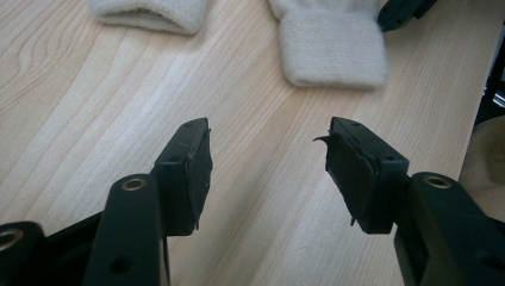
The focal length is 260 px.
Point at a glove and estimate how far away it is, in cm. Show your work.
Location: (331, 42)
Edges: (280, 44), (382, 44)
Span in the image = 382 - 280 = 102 px
True span ≈ 7.1 cm
Distance = focal length * true span / span in the image = 260 * 7.1 / 102 = 18.1 cm
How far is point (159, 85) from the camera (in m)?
0.17
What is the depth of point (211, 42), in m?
0.18
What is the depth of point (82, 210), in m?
0.14
